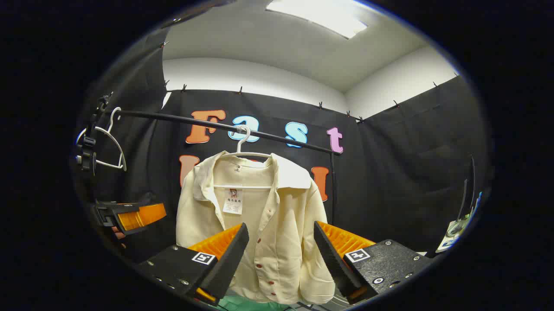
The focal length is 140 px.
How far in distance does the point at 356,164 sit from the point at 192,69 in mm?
2515

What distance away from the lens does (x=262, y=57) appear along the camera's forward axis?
1818 mm

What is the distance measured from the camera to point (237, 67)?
5.720 feet

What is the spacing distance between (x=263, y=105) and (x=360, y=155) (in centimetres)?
112.1

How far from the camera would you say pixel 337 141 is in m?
1.212

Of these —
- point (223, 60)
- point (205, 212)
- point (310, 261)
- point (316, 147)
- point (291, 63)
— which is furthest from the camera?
point (291, 63)

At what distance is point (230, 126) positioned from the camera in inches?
14.72

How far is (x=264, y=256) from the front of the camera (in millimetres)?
245

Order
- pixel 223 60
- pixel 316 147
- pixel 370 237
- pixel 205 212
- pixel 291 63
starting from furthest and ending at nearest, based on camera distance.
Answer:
pixel 291 63, pixel 223 60, pixel 370 237, pixel 316 147, pixel 205 212

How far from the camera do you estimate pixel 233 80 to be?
1.718 meters

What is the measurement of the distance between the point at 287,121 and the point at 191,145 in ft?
2.523

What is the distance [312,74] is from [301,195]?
113.94 inches

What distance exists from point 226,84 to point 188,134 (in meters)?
1.340

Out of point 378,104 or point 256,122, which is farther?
point 378,104

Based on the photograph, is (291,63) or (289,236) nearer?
(289,236)

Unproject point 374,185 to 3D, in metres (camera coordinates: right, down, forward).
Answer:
(0.953, 0.296, 1.112)

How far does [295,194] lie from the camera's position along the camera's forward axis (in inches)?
11.55

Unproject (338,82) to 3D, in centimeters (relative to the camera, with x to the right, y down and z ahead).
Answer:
(129.4, -187.2, 234.6)

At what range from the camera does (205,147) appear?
84.1 cm

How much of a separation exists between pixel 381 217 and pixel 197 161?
160.9cm

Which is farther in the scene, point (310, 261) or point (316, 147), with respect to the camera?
point (316, 147)

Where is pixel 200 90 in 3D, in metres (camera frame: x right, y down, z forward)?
(-0.691, -0.685, 0.945)

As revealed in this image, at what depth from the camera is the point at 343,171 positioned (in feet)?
3.769
